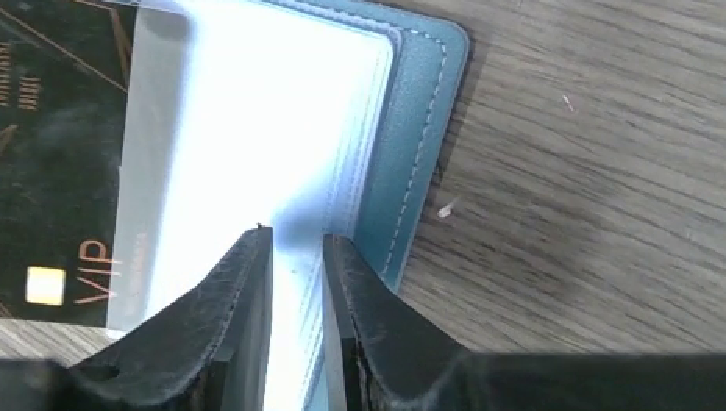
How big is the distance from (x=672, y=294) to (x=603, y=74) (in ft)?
0.142

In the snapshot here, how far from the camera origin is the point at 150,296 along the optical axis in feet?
0.551

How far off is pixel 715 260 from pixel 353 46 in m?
0.079

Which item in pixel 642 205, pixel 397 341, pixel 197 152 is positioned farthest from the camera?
pixel 197 152

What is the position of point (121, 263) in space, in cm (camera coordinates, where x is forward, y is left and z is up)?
(16.4, 6.0, -1.4)

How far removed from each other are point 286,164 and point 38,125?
56mm

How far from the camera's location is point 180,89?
0.494ft

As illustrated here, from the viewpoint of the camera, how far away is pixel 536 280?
0.142 metres

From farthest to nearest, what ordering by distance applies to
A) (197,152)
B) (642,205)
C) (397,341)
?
(197,152) > (642,205) > (397,341)

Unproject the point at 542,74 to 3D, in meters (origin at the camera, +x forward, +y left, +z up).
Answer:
(0.133, -0.034, 0.026)

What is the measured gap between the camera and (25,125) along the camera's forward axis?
0.143 metres

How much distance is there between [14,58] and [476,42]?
0.097 metres

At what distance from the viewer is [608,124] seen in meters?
0.131

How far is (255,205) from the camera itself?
0.154 meters

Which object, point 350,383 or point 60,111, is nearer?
point 350,383

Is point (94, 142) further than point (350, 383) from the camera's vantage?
Yes

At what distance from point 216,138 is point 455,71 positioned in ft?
0.182

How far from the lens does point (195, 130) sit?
0.501 feet

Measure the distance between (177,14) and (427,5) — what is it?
0.182 feet

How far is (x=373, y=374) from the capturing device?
2.95 inches

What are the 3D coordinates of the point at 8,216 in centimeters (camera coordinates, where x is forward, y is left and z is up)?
(15.1, 8.3, -0.3)

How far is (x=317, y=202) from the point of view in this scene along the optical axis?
0.150 meters
